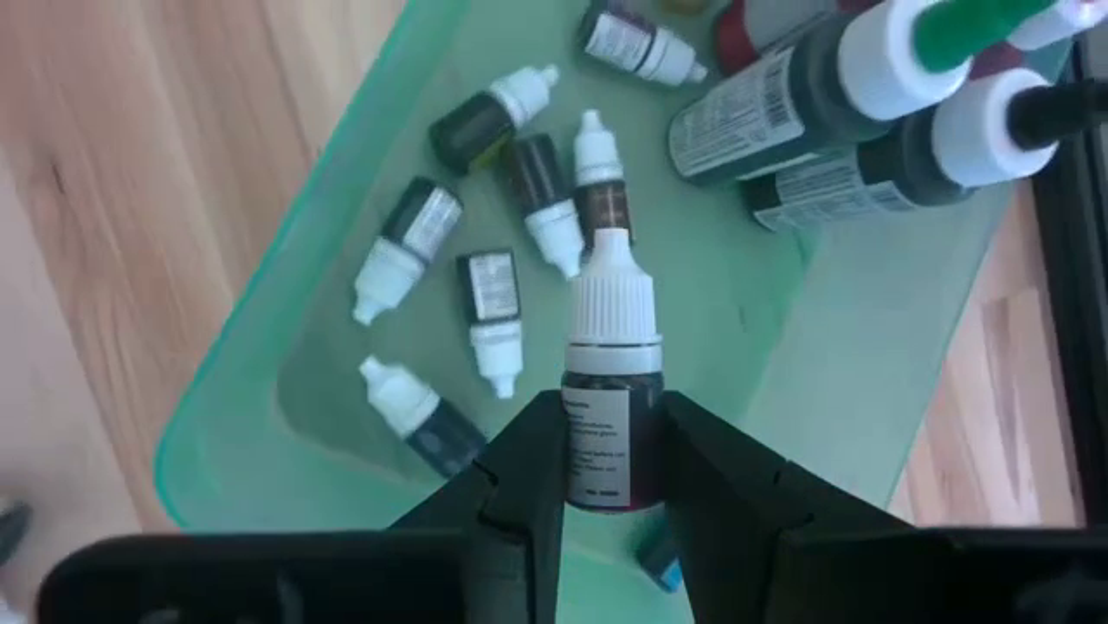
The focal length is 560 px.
Prompt: Please report the distance between the lens and the white cap at x=982, y=158. Give it in cm. Round it. Return JSON.
Response: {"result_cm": 14}

